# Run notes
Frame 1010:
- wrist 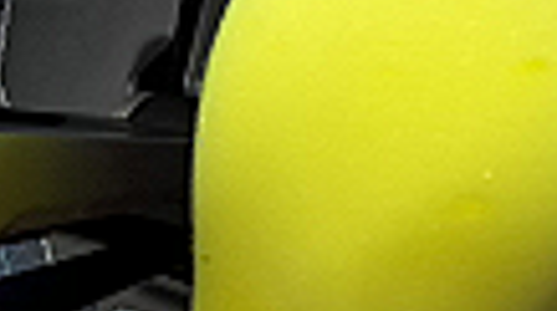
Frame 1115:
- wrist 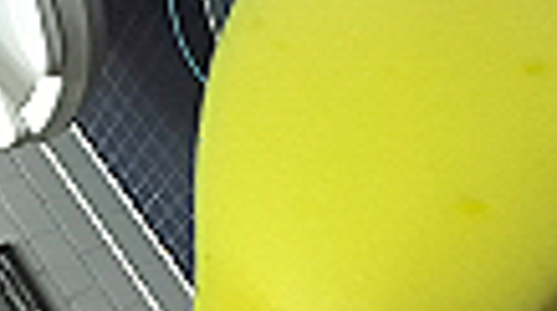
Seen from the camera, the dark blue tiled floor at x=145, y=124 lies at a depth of 107 cm.
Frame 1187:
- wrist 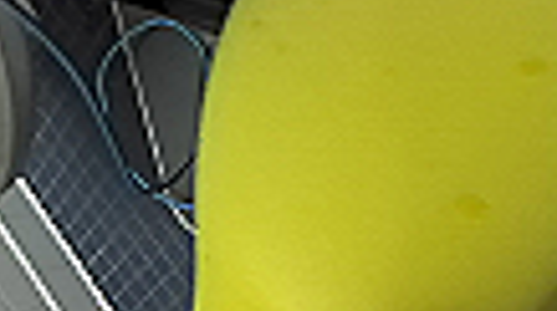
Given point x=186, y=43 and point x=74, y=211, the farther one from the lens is point x=74, y=211.
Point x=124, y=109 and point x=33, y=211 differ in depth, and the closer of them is point x=124, y=109.
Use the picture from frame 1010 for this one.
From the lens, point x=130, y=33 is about 47 cm away.
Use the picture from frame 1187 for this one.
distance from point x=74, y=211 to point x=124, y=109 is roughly 34 cm
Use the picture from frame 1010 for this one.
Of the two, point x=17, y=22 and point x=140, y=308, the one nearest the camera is point x=140, y=308.
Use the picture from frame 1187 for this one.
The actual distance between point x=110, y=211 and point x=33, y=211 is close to 26 cm.
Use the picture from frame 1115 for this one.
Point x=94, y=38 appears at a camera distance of 57 cm.
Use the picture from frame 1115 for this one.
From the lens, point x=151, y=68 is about 102 cm away.
